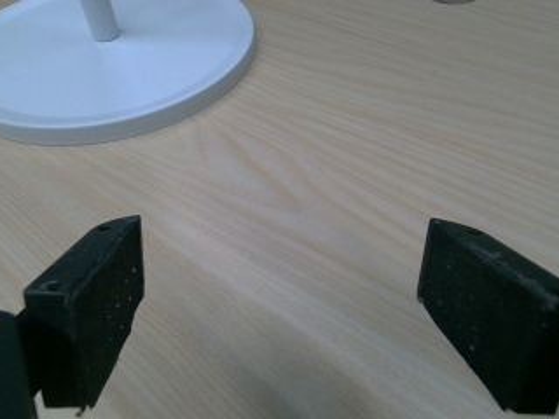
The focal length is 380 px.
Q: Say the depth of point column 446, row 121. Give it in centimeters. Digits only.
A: 22.1
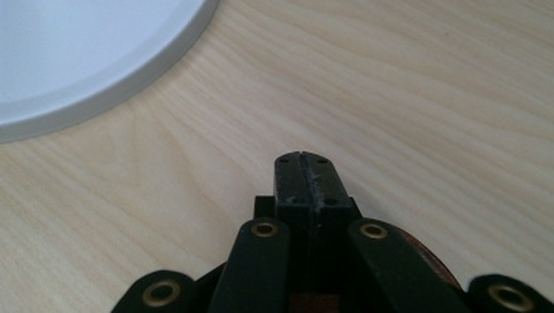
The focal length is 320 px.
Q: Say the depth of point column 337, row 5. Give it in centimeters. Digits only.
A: 16.8
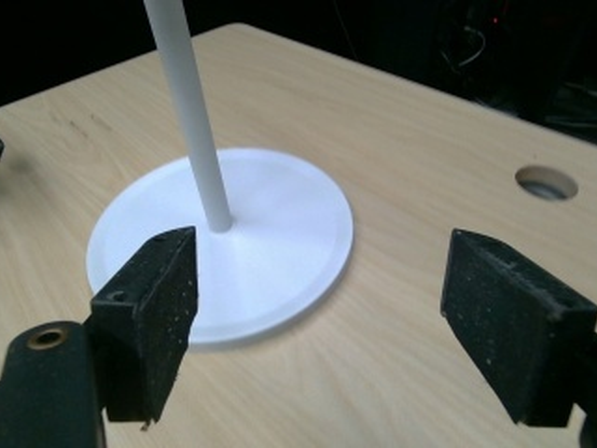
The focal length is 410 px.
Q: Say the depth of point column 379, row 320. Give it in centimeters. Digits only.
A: 26.8
